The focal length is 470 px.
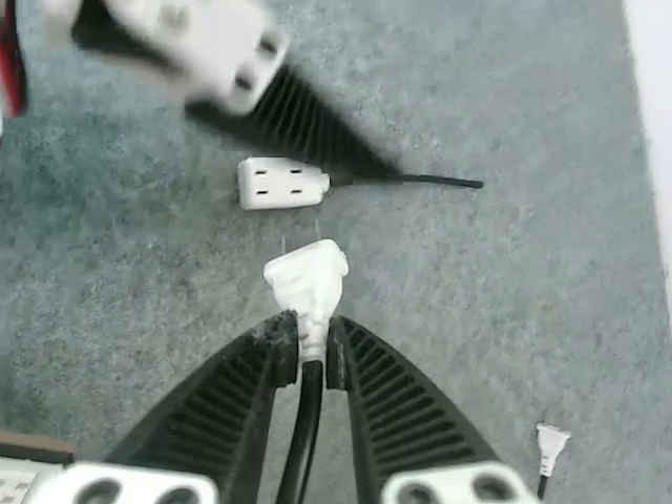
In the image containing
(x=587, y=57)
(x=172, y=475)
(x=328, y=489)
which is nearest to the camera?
(x=172, y=475)

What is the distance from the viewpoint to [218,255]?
11.50 inches

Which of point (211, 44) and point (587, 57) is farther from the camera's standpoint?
point (587, 57)

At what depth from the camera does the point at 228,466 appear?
0.080 m

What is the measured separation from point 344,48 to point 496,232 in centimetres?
17.7

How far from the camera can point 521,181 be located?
0.380 m

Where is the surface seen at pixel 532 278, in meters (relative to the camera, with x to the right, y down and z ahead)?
(0.151, 0.021, 0.384)

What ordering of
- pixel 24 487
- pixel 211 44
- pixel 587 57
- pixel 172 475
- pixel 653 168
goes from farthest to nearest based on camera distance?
1. pixel 653 168
2. pixel 587 57
3. pixel 24 487
4. pixel 211 44
5. pixel 172 475

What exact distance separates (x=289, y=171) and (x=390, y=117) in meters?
0.093

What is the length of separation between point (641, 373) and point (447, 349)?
0.210 m

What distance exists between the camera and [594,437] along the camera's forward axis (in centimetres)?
41.0

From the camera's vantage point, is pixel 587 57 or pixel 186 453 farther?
pixel 587 57

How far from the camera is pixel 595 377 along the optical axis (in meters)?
0.410

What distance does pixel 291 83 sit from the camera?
119mm

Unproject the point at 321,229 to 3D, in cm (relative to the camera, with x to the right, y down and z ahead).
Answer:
(-1.7, -1.5, 31.7)

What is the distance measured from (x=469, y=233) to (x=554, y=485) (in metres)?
0.224

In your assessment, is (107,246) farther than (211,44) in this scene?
Yes

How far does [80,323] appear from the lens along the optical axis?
26.5 cm

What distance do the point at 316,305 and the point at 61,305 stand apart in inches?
7.68

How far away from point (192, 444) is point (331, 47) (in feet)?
0.959

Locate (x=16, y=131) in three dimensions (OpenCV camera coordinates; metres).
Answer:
(-0.175, -0.064, 0.251)

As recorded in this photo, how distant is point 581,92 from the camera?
40.4 cm

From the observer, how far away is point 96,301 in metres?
0.267
